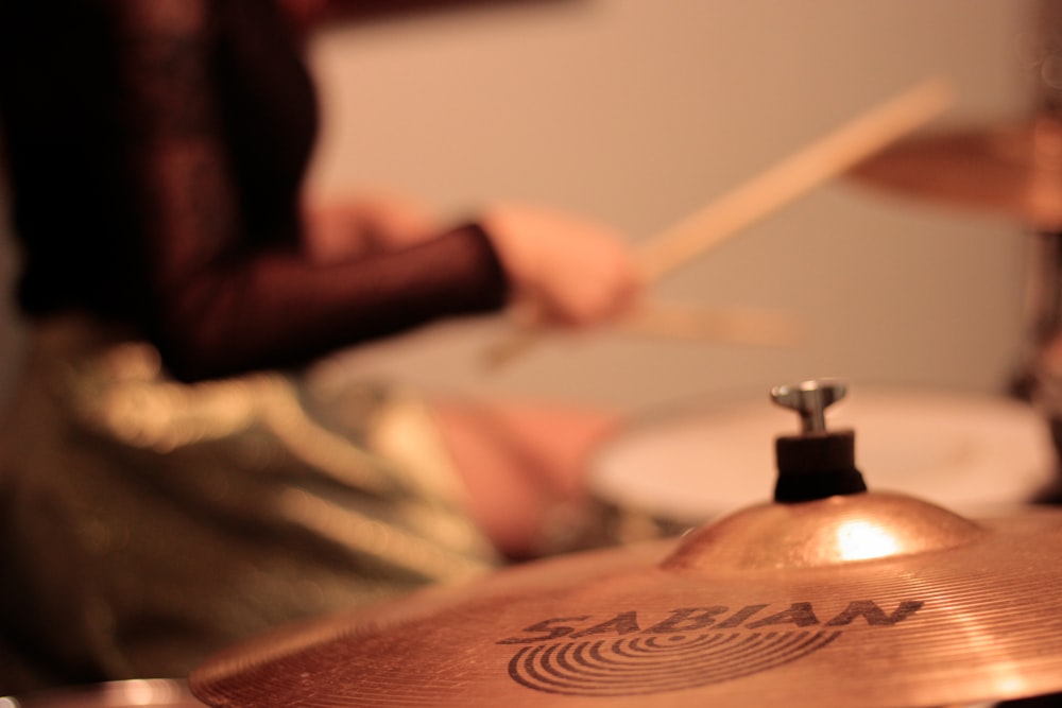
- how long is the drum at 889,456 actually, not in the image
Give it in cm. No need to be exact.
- That's around 31 cm.
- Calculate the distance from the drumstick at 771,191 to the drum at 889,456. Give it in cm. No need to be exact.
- Looks like 21 cm.
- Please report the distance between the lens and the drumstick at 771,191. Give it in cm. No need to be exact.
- 133 cm.
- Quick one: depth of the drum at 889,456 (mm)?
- 1265 mm.
